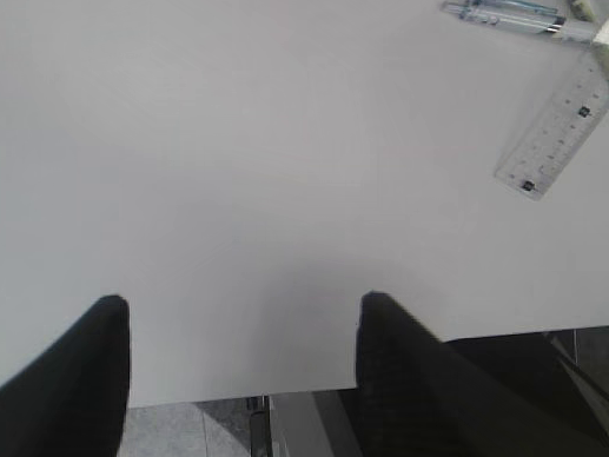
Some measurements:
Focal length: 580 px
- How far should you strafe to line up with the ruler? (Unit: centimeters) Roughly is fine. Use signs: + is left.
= -19
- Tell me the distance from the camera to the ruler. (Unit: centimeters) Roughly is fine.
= 33
